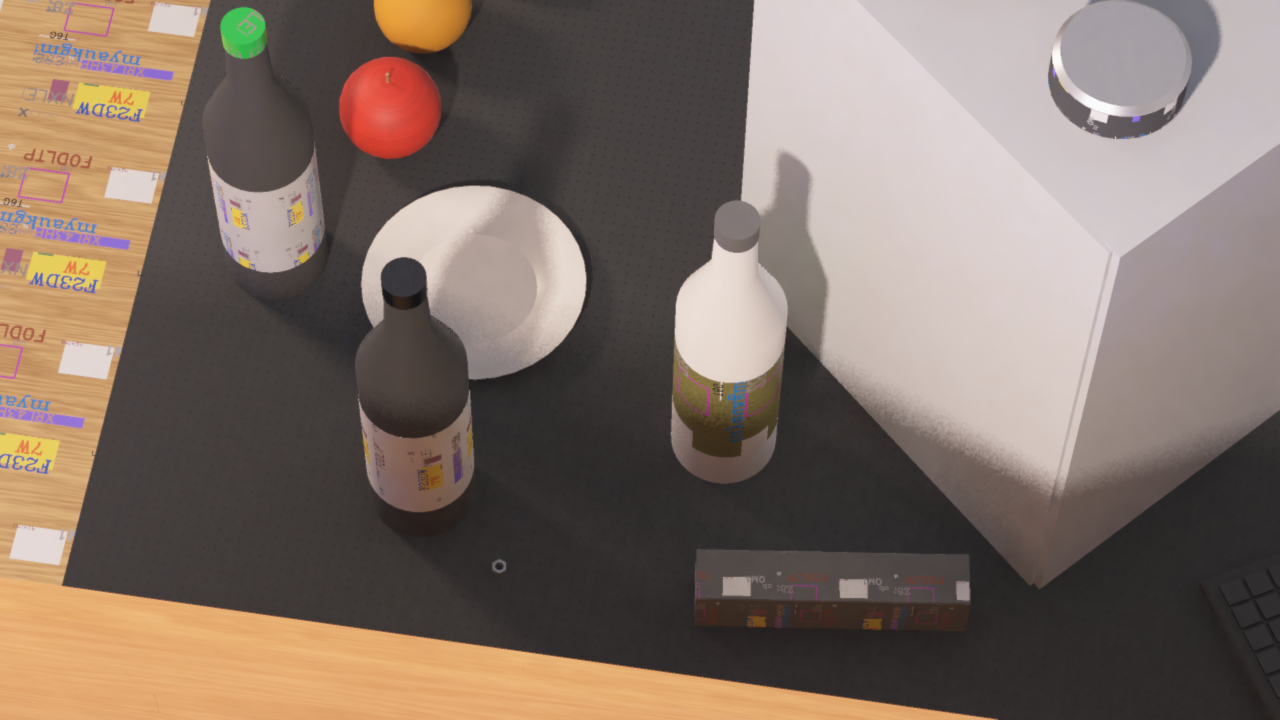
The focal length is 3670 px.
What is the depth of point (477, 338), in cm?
269.2
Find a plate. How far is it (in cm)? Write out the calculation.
Pixel: (486, 273)
Edges: (385, 226), (571, 327)
Size in pixels = √((571 − 385)² + (327 − 226)²) = 212 px
Actual size ≈ 16.3 cm
Depth = focal length × actual size / size in pixels = 3670 × 16.3 / 212 = 282.2 cm
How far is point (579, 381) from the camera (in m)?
2.68
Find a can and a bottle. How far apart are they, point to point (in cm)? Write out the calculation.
Can: pixel (1119, 69), depth ≈ 222.6 cm
Bottle: pixel (263, 168), depth ≈ 255.3 cm
Difference across the image ≈ 55.5 cm
Depth difference = 255.3 − 222.6 = 32.7 cm
Total distance = √(difference across the image² + depth difference²) = √(55.5² + 32.7²) = 64.4 cm
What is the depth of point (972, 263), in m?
2.37
